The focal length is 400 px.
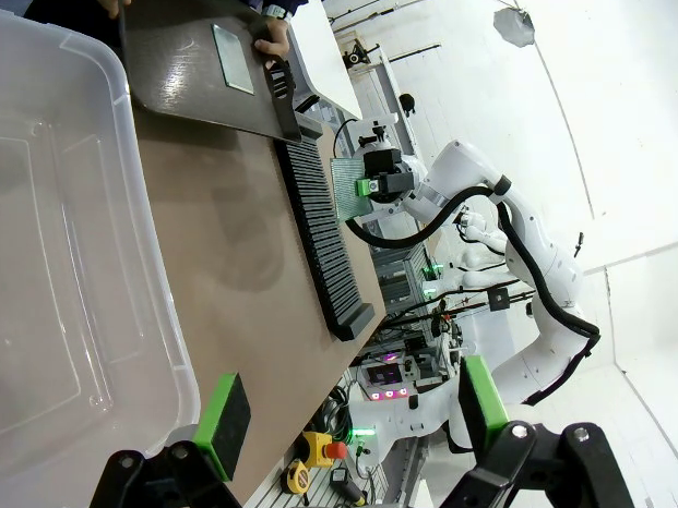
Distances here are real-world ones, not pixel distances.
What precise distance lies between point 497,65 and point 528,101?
52.1 centimetres

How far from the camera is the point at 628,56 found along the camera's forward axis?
3.164m

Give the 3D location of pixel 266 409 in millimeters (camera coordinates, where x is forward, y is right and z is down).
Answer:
(523, -102, 219)

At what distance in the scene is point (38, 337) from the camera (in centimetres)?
25.1

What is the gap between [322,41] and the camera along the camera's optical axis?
139.8 centimetres

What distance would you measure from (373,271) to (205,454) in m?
1.056

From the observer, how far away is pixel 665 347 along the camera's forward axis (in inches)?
142.48

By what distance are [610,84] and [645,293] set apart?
8.040 feet

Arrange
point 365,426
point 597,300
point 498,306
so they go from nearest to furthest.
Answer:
point 365,426 < point 498,306 < point 597,300

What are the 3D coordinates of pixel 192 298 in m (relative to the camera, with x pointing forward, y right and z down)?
(0.451, -0.175, 0.052)

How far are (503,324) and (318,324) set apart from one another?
2.148m

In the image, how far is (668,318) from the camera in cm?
358.4

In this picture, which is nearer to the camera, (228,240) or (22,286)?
(22,286)

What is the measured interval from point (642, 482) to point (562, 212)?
291.0cm

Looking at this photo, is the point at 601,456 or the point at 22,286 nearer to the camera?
the point at 601,456

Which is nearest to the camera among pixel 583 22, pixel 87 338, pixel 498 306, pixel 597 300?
pixel 87 338

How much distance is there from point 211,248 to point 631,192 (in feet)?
15.209

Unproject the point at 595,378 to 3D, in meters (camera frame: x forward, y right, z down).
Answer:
(3.849, 3.052, 1.472)

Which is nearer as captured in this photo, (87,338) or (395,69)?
(87,338)

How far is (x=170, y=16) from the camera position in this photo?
1.501ft

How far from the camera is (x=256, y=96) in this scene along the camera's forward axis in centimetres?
62.9

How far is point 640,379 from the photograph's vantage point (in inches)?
131.93

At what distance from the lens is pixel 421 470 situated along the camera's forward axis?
3718 millimetres
